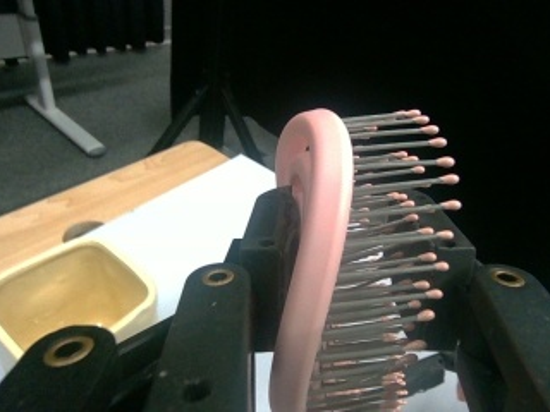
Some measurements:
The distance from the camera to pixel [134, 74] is 209.2 centimetres.
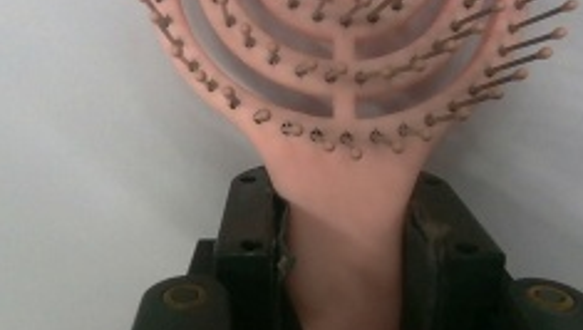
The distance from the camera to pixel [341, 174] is 8.1 centimetres.
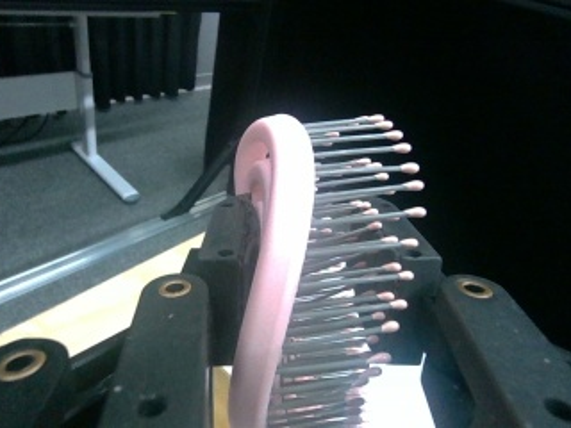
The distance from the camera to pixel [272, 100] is 130.8 centimetres.
